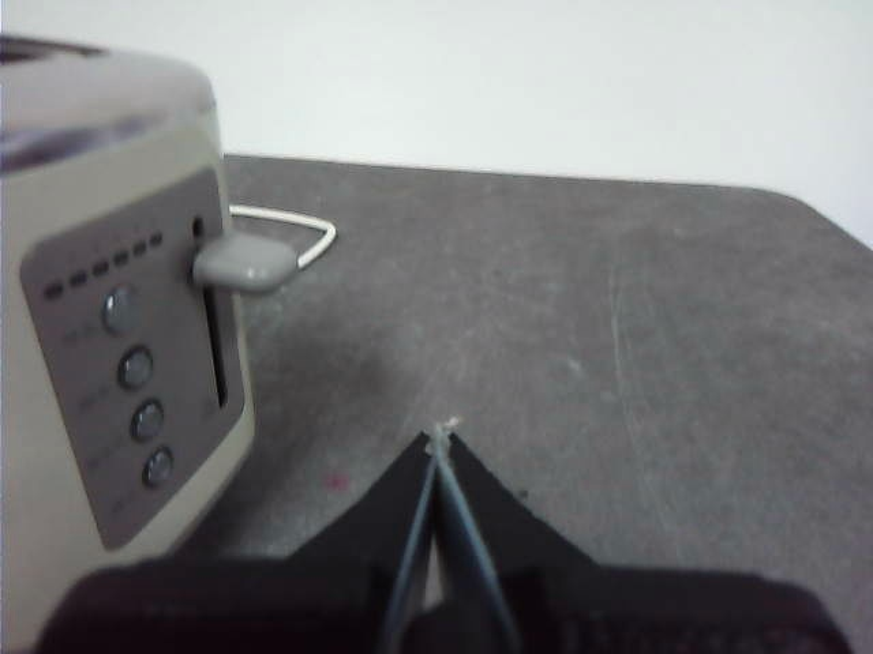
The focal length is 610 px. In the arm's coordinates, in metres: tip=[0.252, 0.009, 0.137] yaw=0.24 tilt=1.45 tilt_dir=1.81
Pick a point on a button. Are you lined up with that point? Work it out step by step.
Button: pixel (135, 368)
Going straight down, the gripper lands: below the image
Offset right in the image: about -0.094 m
Offset up in the image: about 0.054 m
Image right, in the arm's axes = (cos(yaw), sin(yaw)) = (cos(0.24), sin(0.24)) = (0.971, 0.238)
Image up, in the arm's axes = (-sin(yaw), cos(yaw)) = (-0.238, 0.971)
Move = offset right * image right + offset up * image up = -0.094 * (0.971, 0.238) + 0.054 * (-0.238, 0.971) = (-0.104, 0.030) m
New position = tip + move = (0.252, 0.009) + (-0.104, 0.030) = (0.148, 0.039) m
Length of the move = sqrt((-0.104)^2 + 0.030^2) = 0.108 m
Lined up (within 0.02 m)? 0.108 >= 0.02, so no
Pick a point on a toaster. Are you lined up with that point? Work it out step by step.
Toaster: pixel (116, 286)
Going straight down, the gripper lands: below the image
Offset right in the image: about -0.094 m
Offset up in the image: about 0.053 m
Image right, in the arm's axes = (cos(yaw), sin(yaw)) = (cos(0.24), sin(0.24)) = (0.971, 0.238)
Image up, in the arm's axes = (-sin(yaw), cos(yaw)) = (-0.238, 0.971)
Move = offset right * image right + offset up * image up = -0.094 * (0.971, 0.238) + 0.053 * (-0.238, 0.971) = (-0.104, 0.029) m
New position = tip + move = (0.252, 0.009) + (-0.104, 0.029) = (0.148, 0.038) m
Length of the move = sqrt((-0.104)^2 + 0.029^2) = 0.108 m
Lined up (within 0.02 m)? 0.108 >= 0.02, so no
